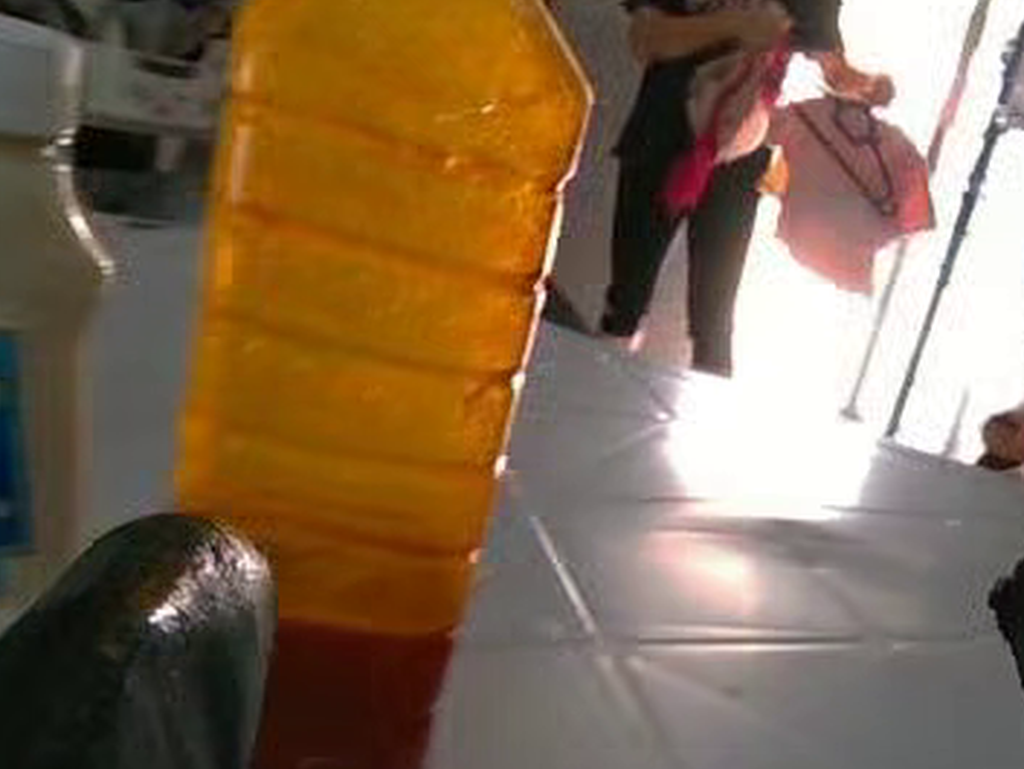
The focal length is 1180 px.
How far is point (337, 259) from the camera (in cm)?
18.8
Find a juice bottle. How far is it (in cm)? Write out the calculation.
Pixel: (369, 343)
Edges: (197, 322), (523, 376)
Size in pixels = sqrt((523 - 197)**2 + (376 - 322)**2) = 330 px
Real size ~ 5.5 cm
Distance = focal length * real size / size in pixels = 1180 * 5.5 / 330 = 19.7 cm
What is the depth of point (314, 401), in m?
0.196
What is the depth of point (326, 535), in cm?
20.3
